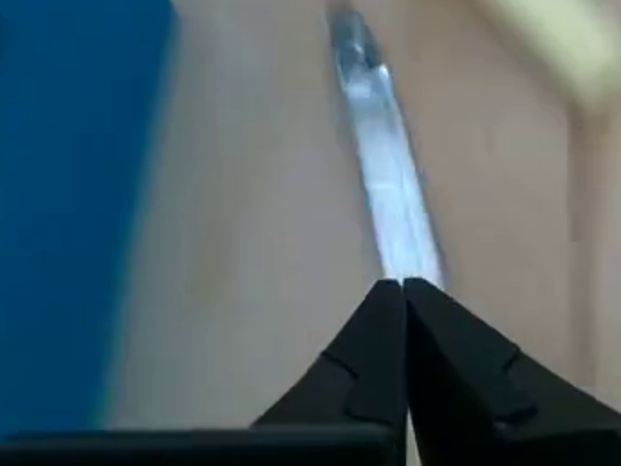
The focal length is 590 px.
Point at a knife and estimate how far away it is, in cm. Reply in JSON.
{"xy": [381, 174], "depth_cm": 17.0}
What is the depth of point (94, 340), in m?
0.184
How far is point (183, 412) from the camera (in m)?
0.172
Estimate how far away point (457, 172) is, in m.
0.170
